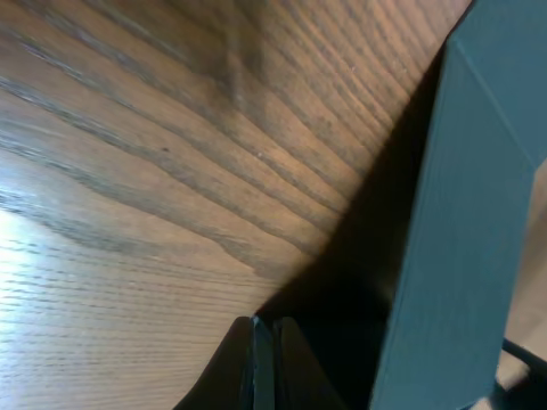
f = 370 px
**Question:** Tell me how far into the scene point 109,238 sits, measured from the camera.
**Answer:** Roughly 12.8 cm.

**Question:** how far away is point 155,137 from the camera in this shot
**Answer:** Roughly 11.7 cm.

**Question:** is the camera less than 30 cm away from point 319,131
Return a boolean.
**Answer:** True

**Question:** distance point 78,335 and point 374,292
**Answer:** Roughly 19.7 cm.

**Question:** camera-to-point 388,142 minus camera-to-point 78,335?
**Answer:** Roughly 3.7 cm.

